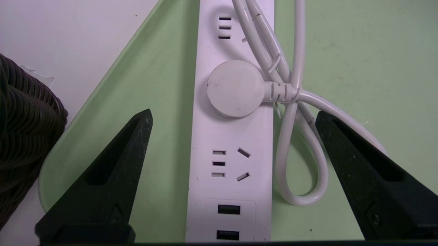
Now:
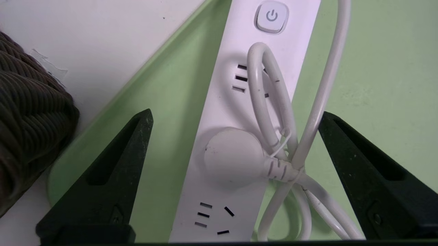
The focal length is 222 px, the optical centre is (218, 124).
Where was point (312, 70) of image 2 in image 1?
[277, 28]
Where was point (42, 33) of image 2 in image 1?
[29, 50]
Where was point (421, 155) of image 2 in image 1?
[403, 79]
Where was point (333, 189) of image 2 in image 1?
hidden
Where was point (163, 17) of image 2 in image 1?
[136, 15]
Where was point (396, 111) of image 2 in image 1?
[364, 45]
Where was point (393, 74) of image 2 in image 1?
[350, 15]
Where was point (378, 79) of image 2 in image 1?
[338, 22]
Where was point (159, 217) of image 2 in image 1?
[161, 201]
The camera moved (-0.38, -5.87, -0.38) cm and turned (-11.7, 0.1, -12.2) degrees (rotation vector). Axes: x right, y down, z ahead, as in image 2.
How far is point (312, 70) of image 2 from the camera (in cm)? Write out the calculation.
In image 1: (277, 28)
Lens distortion: small
Without the rotation = (277, 28) rotated by (11.7, -0.1, 12.2) degrees = (310, -14)
Parallax in y = -14 − 70 = -84 px
Pixels from centre = -14 − 124 = -138 px
Depth = (focal length × move down − pixels from centre × move ahead) / parallax = (222 × (-5.87) − (-138) × (-0.38)) / (-84) = (-1303.14 − 52.44) / (-84) = -1355.58 / (-84) = 16.1 cm
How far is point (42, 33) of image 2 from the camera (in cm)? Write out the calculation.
In image 1: (29, 50)
Lens distortion: small
Without the rotation = (29, 50) rotated by (11.7, -0.1, 12.2) degrees = (33, -50)
Parallax in y = -50 − 33 = -83 px
Pixels from centre = -50 − 124 = -174 px
Depth = (focal length × move down − pixels from centre × move ahead) / parallax = (222 × (-5.87) − (-174) × (-0.38)) / (-83) = (-1303.14 − 66.12) / (-83) = -1369.26 / (-83) = 16.5 cm
